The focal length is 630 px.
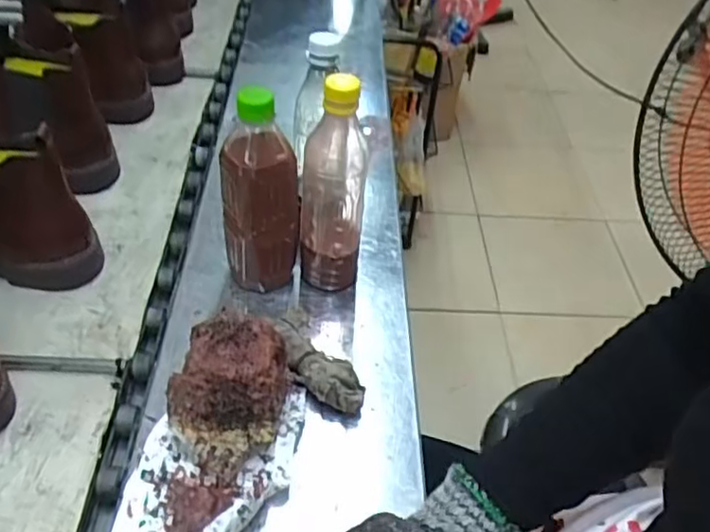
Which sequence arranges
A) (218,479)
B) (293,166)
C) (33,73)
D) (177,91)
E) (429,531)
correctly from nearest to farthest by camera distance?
(429,531) → (218,479) → (293,166) → (33,73) → (177,91)

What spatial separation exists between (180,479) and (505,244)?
4.622 feet

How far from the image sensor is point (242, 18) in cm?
115.9

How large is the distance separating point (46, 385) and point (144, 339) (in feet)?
0.32

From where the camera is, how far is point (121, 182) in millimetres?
778

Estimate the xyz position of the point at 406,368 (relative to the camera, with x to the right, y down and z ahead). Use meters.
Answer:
(0.047, 0.094, 0.578)

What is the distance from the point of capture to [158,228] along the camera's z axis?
0.72 metres

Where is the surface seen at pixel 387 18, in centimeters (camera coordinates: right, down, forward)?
(7.3, -55.0, 140.6)

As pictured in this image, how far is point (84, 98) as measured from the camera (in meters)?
0.70

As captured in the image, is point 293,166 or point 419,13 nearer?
point 293,166

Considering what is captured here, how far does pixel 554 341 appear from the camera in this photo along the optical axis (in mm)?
1585

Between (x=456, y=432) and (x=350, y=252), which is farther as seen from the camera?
(x=456, y=432)

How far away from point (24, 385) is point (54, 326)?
0.231 ft

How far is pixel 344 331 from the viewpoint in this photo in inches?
23.57

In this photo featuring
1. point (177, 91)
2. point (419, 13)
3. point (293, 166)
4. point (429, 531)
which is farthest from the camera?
point (419, 13)

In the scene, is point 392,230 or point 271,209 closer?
point 271,209

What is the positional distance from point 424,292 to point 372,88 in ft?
2.10

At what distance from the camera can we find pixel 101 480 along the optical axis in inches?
19.99

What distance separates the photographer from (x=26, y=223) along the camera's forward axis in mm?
603

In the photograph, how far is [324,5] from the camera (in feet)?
4.09

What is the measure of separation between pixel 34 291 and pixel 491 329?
115.9 centimetres

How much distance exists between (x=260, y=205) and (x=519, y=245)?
131.6cm

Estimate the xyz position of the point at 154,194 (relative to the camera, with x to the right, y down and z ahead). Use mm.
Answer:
(-243, -87, 770)
